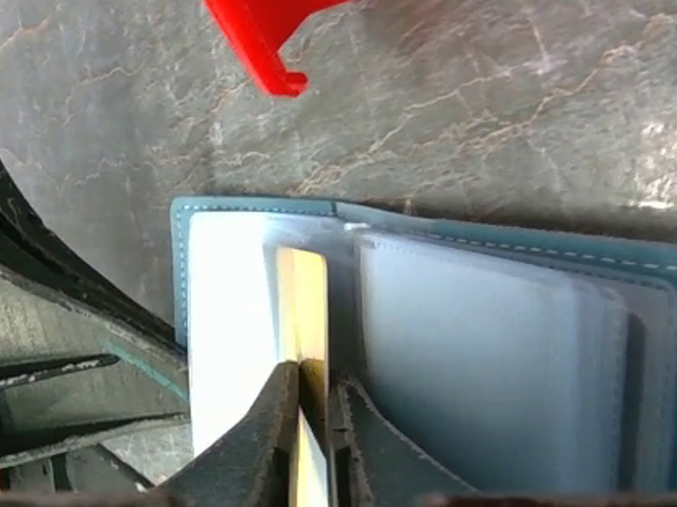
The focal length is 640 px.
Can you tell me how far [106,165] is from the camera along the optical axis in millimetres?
244

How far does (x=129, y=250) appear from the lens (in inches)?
9.41

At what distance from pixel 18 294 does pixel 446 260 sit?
125 mm

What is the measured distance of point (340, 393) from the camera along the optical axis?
124mm

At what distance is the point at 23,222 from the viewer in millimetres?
193

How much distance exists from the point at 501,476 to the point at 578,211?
0.163 ft

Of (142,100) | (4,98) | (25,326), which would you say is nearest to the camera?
(25,326)

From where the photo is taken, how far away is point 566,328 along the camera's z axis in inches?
3.99

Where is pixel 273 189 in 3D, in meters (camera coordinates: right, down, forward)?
(-0.018, -0.017, 0.176)

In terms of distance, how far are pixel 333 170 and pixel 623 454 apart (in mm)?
91

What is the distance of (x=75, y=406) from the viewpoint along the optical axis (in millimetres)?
186

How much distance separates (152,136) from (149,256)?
0.141 ft

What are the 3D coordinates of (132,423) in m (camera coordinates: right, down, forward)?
(-0.061, 0.051, 0.186)

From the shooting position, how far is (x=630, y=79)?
0.11 meters

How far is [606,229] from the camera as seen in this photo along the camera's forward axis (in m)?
0.11

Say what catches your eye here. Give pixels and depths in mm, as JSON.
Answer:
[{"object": "orange credit card", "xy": [305, 312], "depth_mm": 140}, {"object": "light blue sleeves", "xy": [488, 377], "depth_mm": 112}]

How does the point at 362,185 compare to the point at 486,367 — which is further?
the point at 362,185

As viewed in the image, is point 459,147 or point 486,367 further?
point 459,147
